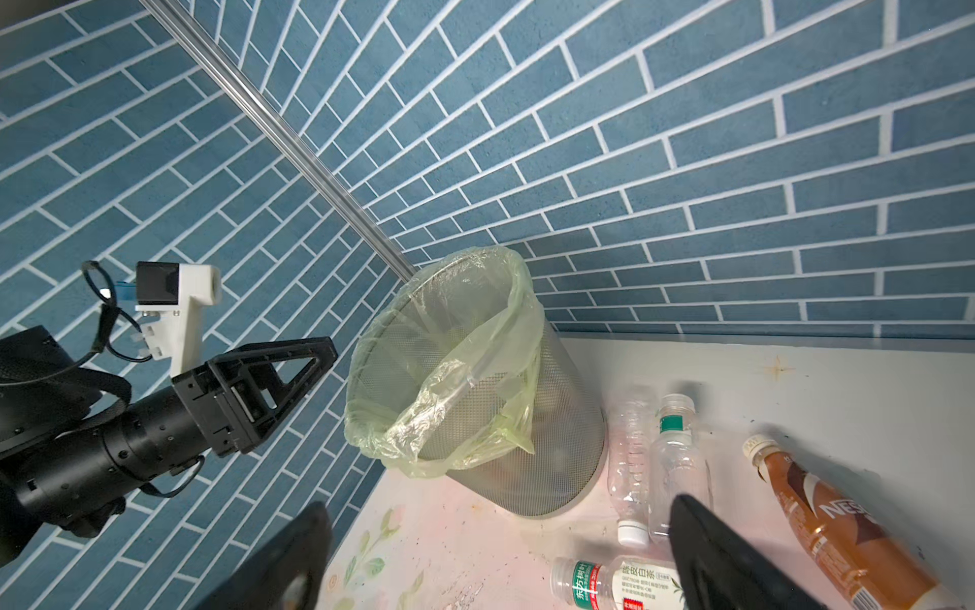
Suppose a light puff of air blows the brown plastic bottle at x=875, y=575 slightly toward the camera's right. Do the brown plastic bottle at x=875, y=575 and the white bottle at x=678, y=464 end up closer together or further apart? further apart
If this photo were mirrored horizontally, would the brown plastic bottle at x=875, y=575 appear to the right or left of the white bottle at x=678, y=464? left
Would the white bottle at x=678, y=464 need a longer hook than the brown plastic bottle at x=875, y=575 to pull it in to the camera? yes
